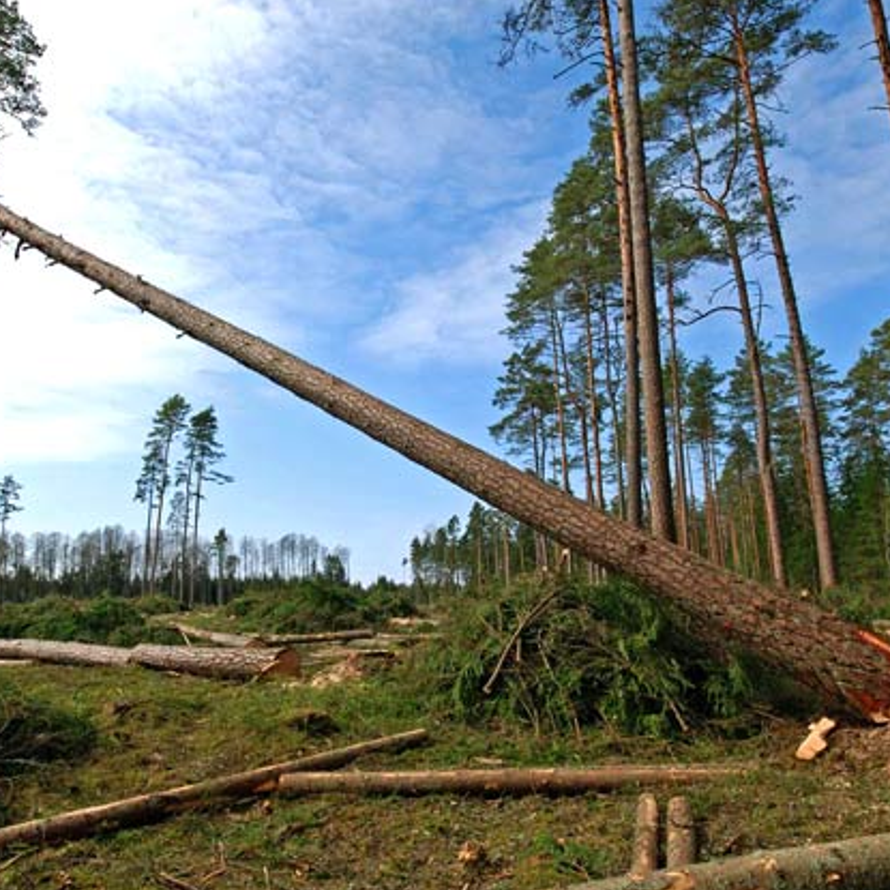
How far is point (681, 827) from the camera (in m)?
3.44
